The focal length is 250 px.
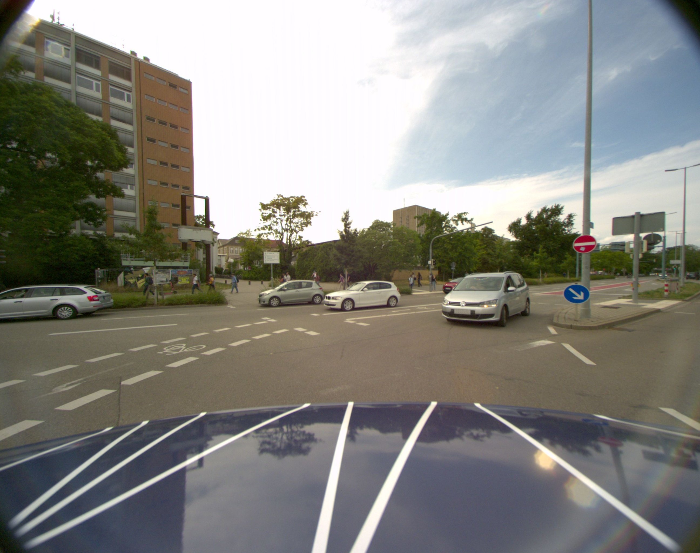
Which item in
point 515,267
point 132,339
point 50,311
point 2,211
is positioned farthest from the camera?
point 515,267

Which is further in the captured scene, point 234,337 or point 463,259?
point 463,259

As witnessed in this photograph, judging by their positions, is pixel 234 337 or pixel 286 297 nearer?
pixel 234 337

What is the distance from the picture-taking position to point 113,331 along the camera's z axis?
27.1 feet

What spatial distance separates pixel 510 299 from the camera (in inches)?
312

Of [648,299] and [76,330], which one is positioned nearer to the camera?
[76,330]

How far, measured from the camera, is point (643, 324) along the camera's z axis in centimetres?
776

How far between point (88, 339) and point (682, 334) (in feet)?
54.0

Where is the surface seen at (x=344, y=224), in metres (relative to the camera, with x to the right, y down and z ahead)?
(-0.51, -4.18, 18.70)

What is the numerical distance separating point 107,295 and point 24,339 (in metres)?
4.40

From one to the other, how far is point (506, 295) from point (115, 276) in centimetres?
3502

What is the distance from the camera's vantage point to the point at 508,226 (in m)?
67.7

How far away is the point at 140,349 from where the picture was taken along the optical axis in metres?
6.11

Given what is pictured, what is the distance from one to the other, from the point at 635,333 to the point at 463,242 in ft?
102

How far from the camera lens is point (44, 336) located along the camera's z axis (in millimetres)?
7680

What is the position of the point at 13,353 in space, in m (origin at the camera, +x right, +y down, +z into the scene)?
(-8.15, 1.79, 5.93)

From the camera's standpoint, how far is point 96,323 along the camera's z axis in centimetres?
993

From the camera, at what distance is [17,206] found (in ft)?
63.1

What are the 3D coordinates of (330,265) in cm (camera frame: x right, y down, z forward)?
(-299, -199, 3622)

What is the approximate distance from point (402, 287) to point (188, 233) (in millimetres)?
26816

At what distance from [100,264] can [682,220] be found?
5969 cm

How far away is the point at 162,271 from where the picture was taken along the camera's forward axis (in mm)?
21478

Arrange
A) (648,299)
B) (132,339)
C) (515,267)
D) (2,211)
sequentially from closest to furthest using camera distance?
(132,339)
(648,299)
(2,211)
(515,267)
